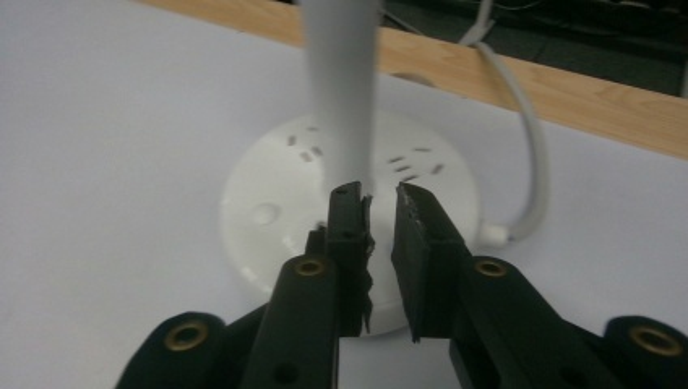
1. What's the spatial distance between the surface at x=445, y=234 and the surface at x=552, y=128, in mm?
Just about 187 mm.
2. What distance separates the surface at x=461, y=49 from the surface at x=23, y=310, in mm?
Best guess: 352 mm.
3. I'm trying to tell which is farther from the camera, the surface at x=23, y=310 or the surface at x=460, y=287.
I'd go with the surface at x=23, y=310.
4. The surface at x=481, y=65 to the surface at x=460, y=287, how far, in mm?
Best guess: 279 mm.
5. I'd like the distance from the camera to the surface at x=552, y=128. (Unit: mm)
The surface at x=552, y=128 sits about 221 mm away.
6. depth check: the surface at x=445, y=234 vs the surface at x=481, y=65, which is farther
The surface at x=481, y=65 is deeper.
